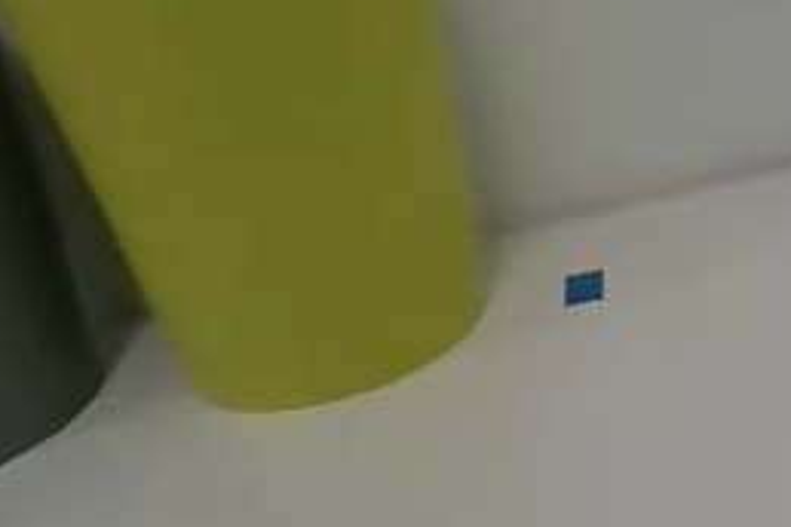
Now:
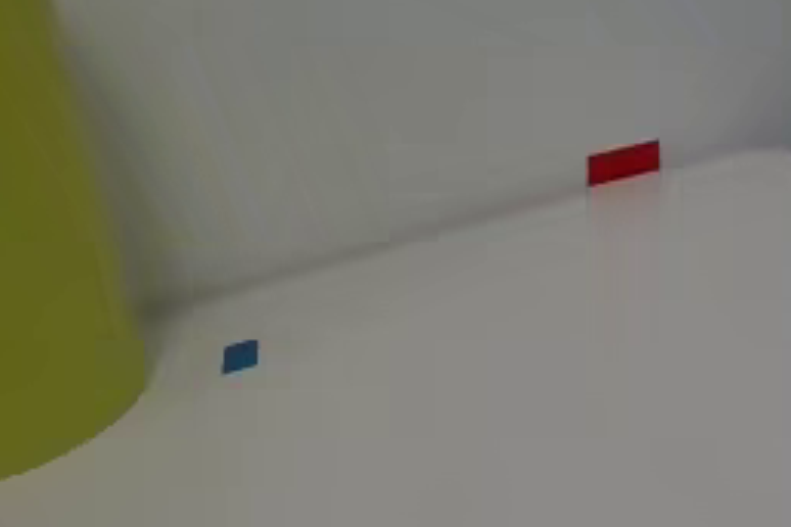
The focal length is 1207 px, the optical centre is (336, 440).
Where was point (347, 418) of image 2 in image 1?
[709, 366]
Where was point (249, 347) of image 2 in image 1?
[594, 279]
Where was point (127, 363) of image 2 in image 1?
[464, 288]
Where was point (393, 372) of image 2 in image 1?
[761, 318]
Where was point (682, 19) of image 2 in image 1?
out of view
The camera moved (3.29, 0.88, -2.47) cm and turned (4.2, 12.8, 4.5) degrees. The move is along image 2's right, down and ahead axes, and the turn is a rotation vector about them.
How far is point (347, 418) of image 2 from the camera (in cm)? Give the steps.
Same point in image 1: (709, 366)
Lens distortion: small
Without the rotation = (709, 366) rotated by (-4.2, -12.8, -4.5) degrees = (425, 439)
Shift in x = 425 - 347 = 78 px
Pixels from centre = 425 - 336 = 89 px
Depth = (focal length · move right - pixels from centre · move ahead) / shift = (1207 · 3.29 - 89 · (-2.47)) / 78 = (3971.03 - (-219.83)) / 78 = 4190.86 / 78 = 53.7 cm
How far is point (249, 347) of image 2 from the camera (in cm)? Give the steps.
Same point in image 1: (594, 279)
Lens distortion: small
Without the rotation = (594, 279) rotated by (-4.2, -12.8, -4.5) degrees = (310, 362)
Shift in x = 310 - 249 = 61 px
Pixels from centre = 310 - 336 = -26 px
Depth = (focal length · move right - pixels from centre · move ahead) / shift = (1207 · 3.29 - (-26) · (-2.47)) / 61 = (3971.03 - 64.22) / 61 = 3906.81 / 61 = 64.0 cm
